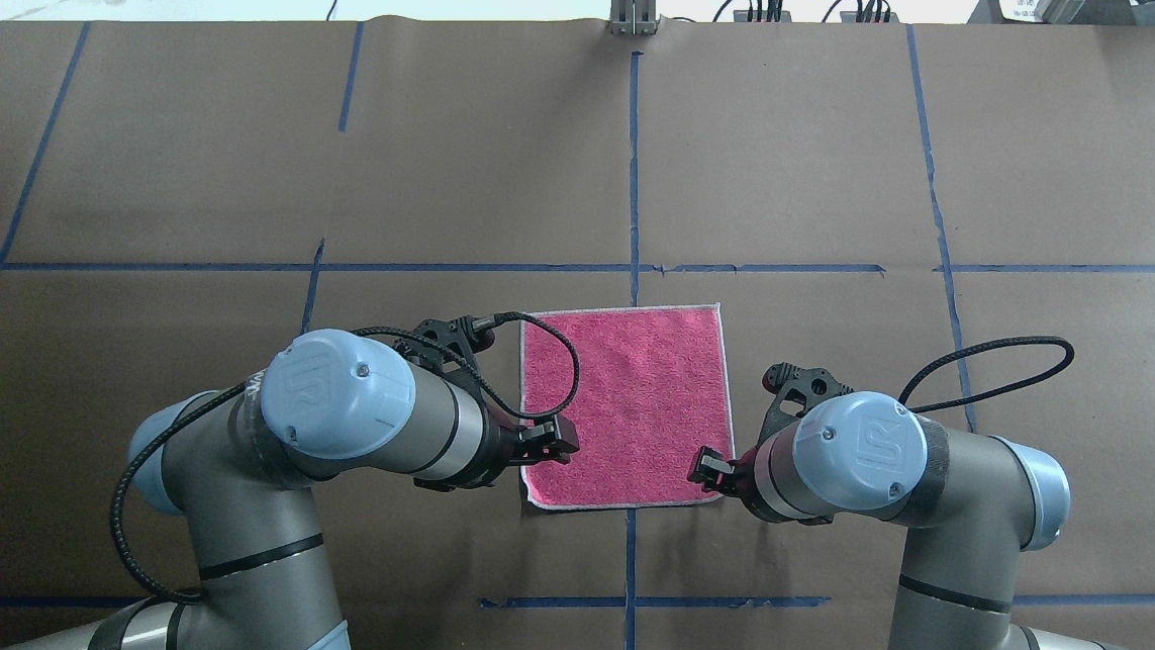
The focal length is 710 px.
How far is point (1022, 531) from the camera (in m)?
0.488
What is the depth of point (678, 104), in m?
0.987
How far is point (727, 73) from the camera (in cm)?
101.1
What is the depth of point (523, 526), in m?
0.786
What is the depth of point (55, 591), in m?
0.753
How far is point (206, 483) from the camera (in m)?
0.438
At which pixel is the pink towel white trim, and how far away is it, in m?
(652, 391), 0.837 m
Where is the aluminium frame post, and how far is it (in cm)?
(633, 12), 99.1 cm
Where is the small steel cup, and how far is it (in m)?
(1055, 6), 1.077 m
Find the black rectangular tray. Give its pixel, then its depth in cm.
(994, 7), 110.8 cm
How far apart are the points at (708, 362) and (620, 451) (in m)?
0.151
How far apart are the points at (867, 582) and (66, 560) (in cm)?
86.5
